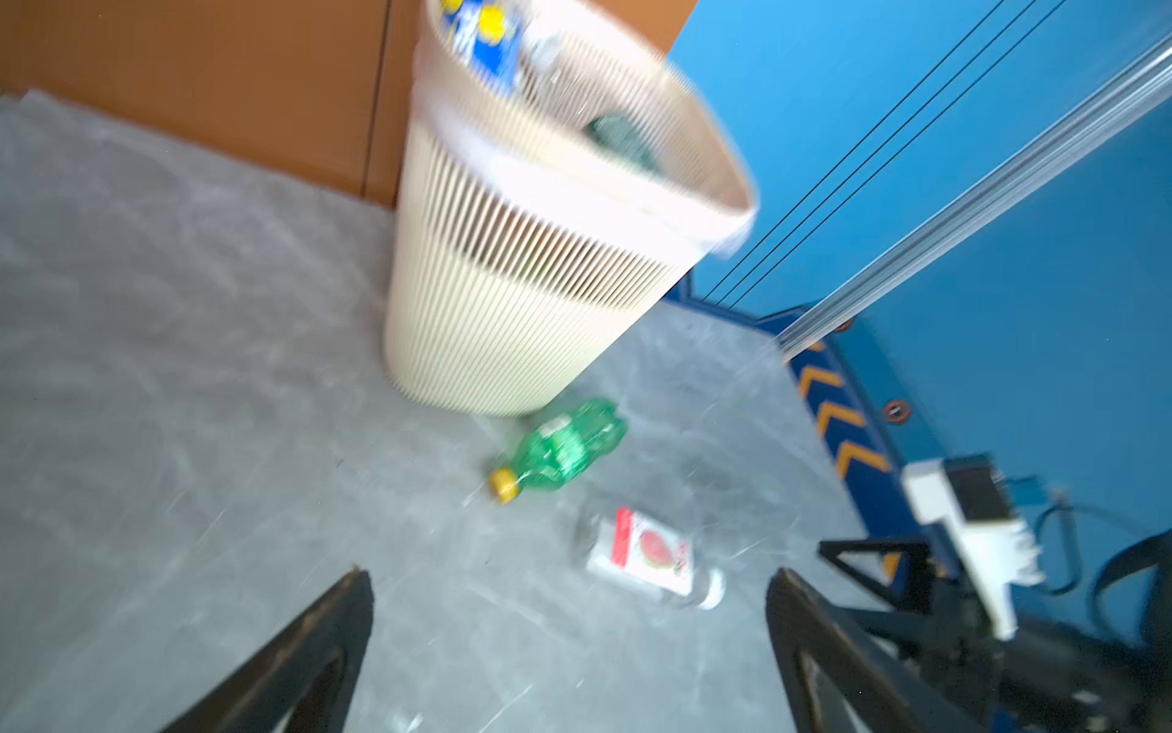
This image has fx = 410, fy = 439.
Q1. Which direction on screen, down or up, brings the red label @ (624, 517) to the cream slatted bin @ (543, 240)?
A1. Up.

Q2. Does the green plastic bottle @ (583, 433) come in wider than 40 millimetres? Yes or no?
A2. Yes.

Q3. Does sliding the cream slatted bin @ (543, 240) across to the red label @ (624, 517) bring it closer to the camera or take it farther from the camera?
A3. Farther.

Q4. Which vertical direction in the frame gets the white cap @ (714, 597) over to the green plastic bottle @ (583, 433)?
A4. Up.

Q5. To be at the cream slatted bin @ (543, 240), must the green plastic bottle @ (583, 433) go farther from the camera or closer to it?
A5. Closer.

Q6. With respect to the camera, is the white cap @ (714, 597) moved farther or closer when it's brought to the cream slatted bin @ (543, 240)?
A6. Closer.

